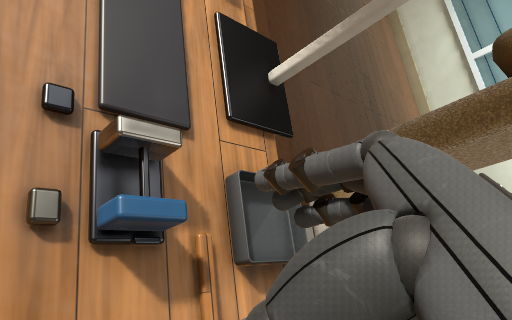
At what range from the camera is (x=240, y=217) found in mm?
711

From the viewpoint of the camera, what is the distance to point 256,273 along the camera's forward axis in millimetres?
739

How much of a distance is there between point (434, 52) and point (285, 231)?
467.9 cm

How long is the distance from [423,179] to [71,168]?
56.7 cm

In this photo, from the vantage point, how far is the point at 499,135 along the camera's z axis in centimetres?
120.7

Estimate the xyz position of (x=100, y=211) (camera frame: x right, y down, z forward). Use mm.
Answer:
(-219, 72, 530)

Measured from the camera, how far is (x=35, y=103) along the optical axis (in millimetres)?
555

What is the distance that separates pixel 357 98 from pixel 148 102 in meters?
3.12

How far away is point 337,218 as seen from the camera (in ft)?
0.57

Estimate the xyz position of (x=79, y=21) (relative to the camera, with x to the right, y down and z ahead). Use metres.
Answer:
(-0.308, -0.241, 0.656)

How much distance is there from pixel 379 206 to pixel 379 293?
0.090 ft

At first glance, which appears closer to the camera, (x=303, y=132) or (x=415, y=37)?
(x=303, y=132)

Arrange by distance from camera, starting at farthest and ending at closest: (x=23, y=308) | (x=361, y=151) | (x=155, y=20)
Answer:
(x=155, y=20) > (x=23, y=308) > (x=361, y=151)

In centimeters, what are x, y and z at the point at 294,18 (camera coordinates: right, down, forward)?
(32.8, -120.7, 320.9)

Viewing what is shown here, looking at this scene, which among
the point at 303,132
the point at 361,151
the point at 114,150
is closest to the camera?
the point at 361,151

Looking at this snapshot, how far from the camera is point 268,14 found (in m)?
2.92

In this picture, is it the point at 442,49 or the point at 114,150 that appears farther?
the point at 442,49

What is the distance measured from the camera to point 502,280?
0.06m

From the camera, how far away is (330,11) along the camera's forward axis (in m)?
3.82

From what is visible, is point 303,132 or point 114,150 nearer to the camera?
point 114,150

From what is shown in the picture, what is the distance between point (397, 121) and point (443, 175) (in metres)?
4.26

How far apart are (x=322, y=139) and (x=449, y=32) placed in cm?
292.6

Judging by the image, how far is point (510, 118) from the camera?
1.12 metres
